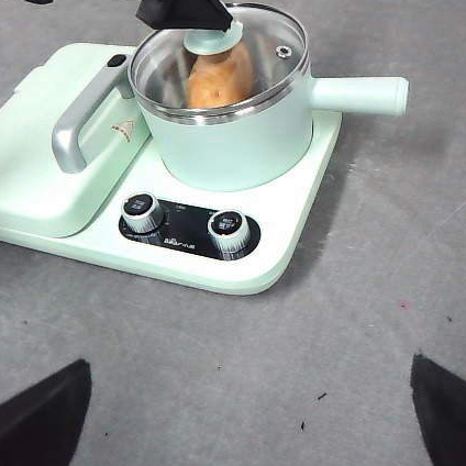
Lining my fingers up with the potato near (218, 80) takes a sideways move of 28 mm to the left.
